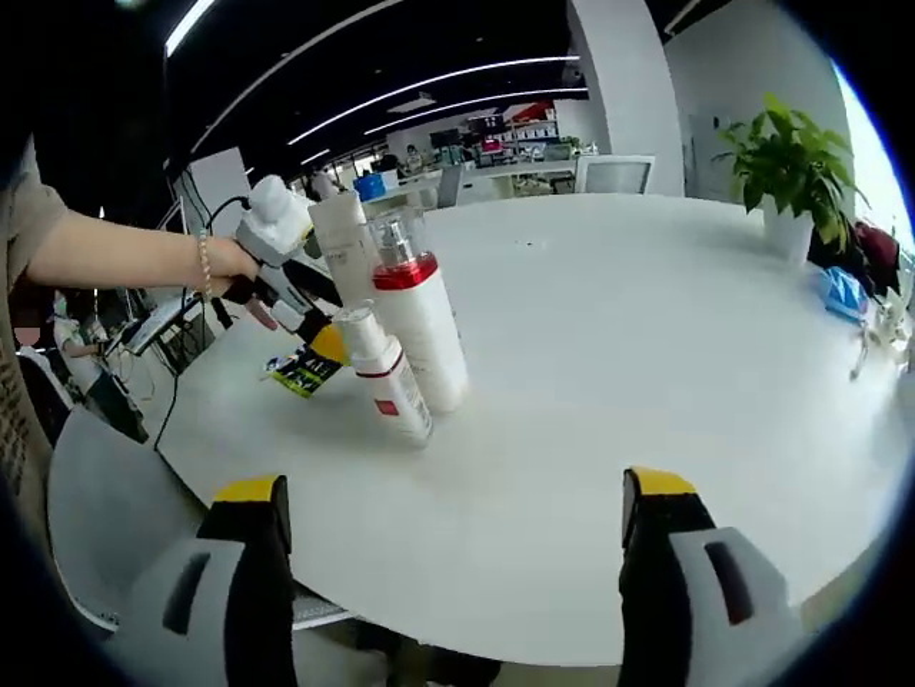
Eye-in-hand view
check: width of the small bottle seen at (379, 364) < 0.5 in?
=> No
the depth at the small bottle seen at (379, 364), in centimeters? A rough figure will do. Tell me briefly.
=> The distance from the camera to the small bottle seen at (379, 364) is 18 cm.
